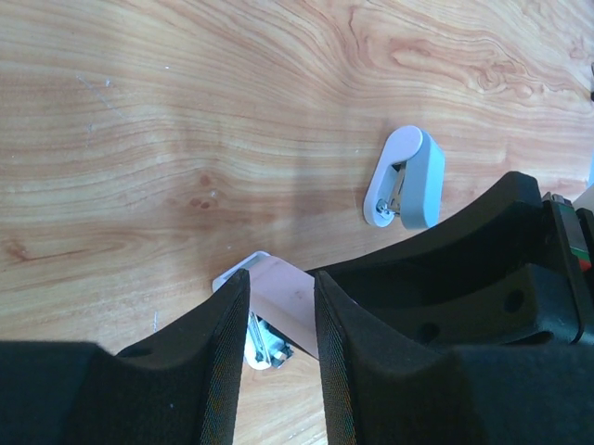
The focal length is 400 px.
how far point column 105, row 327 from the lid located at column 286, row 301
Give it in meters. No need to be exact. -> approx 0.08 m
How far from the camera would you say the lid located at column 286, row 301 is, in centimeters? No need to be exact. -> The depth is 18 cm.
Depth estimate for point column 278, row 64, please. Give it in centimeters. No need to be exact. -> About 20 cm.
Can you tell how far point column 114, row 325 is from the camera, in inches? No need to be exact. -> Roughly 6 in.
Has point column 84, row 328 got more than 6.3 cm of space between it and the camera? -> yes
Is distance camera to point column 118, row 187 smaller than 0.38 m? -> yes
